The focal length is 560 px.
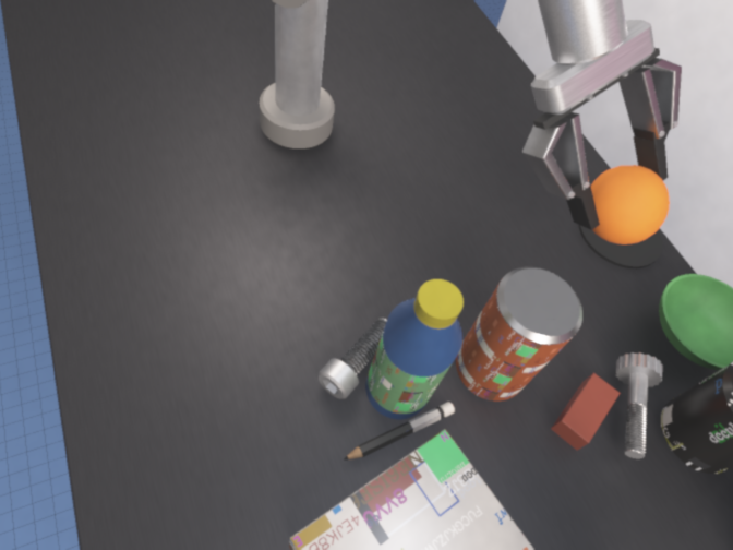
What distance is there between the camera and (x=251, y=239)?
1.806ft

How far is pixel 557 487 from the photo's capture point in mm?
457

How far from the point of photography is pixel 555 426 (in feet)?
1.564

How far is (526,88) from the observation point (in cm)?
74.6

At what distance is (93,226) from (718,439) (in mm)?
574

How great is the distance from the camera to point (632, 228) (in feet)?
1.484

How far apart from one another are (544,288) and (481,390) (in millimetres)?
114

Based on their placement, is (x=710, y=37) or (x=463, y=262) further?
(x=710, y=37)

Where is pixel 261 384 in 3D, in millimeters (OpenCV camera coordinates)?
(-89, 92, 471)

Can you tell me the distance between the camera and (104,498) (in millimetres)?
408

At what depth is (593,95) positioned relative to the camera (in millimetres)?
417

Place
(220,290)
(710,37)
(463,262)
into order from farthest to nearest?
(710,37) → (463,262) → (220,290)

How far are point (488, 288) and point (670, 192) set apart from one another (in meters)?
0.563

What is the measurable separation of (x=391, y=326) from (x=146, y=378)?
8.49 inches

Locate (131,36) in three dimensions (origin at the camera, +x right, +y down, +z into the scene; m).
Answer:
(-0.289, -0.293, 0.691)

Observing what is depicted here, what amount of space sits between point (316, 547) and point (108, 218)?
1.185ft

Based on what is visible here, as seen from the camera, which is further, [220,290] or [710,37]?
[710,37]

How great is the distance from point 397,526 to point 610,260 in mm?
373

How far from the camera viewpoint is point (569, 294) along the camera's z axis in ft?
1.361

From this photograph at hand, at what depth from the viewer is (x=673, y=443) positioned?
0.479 m

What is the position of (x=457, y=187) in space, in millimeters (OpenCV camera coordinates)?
(103, -99, 629)

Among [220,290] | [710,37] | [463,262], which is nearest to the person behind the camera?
[220,290]
